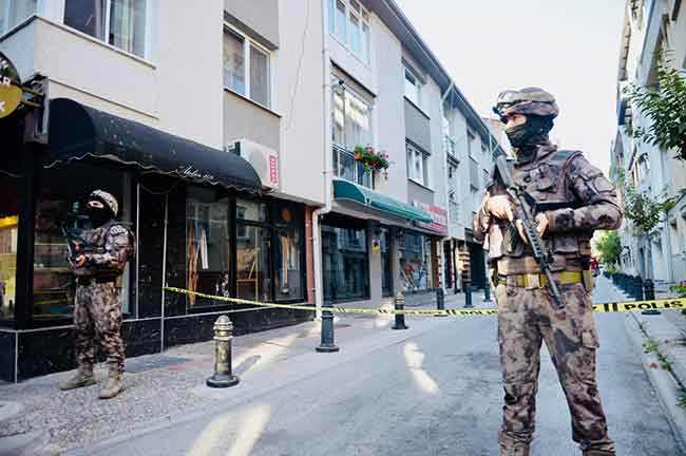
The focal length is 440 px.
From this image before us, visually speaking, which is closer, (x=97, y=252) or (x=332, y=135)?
(x=97, y=252)

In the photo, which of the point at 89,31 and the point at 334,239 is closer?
the point at 89,31

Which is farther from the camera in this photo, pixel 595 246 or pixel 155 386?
pixel 595 246

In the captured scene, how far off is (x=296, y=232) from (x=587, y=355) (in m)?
9.03

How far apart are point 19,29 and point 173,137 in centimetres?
228

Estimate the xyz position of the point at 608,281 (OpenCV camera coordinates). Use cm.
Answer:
(2783, 559, 4600)

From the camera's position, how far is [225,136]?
28.0ft

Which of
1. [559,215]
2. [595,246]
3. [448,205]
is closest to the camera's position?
[559,215]

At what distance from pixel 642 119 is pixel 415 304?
12604mm

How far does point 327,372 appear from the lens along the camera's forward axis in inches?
231

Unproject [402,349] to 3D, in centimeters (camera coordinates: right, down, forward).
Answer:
(100, 204, 736)

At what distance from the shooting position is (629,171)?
2967 cm

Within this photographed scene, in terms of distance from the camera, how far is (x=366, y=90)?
46.1ft

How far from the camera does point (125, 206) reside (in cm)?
692

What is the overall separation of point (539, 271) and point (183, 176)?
5.15 meters

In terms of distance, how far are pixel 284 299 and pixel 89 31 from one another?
258 inches

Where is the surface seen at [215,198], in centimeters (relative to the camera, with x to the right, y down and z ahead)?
(-251, -57, 866)

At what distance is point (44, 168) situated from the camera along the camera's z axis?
19.4 ft

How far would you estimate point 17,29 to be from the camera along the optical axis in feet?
18.9

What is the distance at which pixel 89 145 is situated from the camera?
5.06m

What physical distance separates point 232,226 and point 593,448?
7.69 meters

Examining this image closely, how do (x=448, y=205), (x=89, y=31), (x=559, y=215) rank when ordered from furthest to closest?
(x=448, y=205)
(x=89, y=31)
(x=559, y=215)

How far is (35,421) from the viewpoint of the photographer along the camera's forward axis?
3.88m
